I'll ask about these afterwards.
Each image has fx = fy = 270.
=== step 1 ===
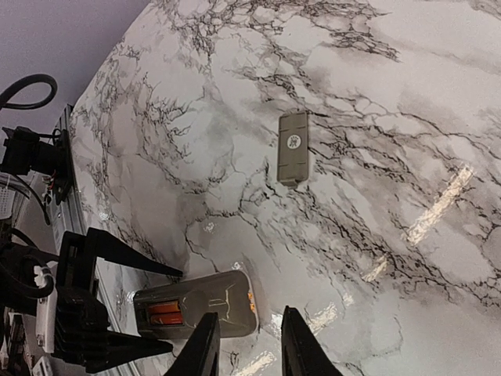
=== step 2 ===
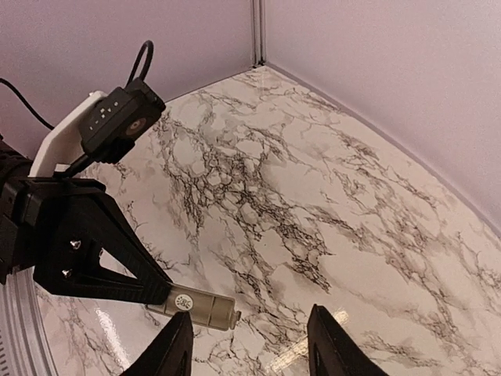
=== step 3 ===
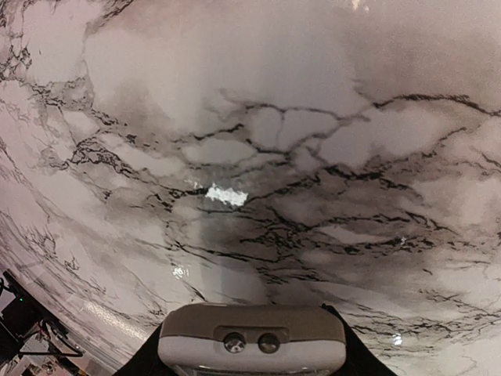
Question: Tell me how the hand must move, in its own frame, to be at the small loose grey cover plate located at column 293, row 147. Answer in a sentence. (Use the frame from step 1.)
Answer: Go 3.5cm to the right, 2.5cm up and 12.9cm forward.

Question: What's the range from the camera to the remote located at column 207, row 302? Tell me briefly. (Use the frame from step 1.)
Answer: Roughly 18.4cm.

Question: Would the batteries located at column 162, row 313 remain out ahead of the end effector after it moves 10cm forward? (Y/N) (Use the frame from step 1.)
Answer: N

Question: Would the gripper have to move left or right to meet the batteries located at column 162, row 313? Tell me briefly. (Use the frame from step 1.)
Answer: left

